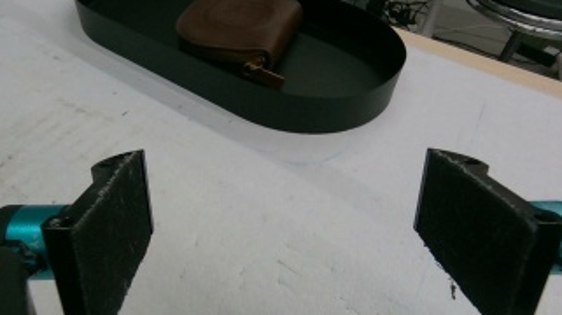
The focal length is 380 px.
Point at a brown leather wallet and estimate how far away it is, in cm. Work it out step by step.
Position in the image: (237, 25)
Opposite edges: (183, 13), (285, 43)
Apparent size = sqrt((285 - 183)^2 + (43 - 13)^2) = 106 px
Actual size ≈ 8.5 cm
Distance = focal length * actual size / apparent size = 380 * 8.5 / 106 = 30.5 cm
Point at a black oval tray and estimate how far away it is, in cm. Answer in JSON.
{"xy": [342, 60], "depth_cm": 32.1}
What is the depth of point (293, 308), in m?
0.17
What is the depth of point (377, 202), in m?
0.22
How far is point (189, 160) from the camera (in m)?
0.23
